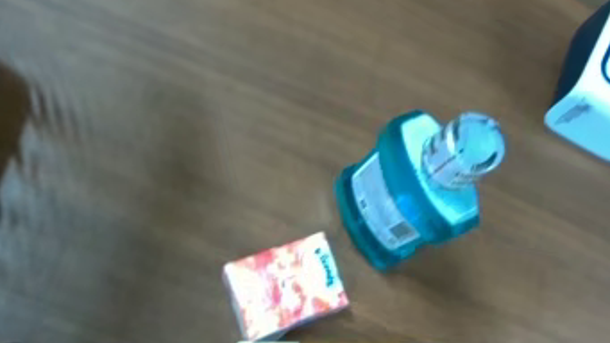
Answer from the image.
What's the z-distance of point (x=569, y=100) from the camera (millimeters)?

471 millimeters

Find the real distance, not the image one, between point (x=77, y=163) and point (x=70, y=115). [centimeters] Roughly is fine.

4 centimeters

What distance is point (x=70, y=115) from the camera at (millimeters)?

416 millimeters

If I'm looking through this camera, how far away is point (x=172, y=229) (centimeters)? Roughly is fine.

41 centimeters

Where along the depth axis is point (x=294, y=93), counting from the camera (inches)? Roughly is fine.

18 inches

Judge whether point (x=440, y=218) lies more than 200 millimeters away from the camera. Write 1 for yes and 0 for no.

1

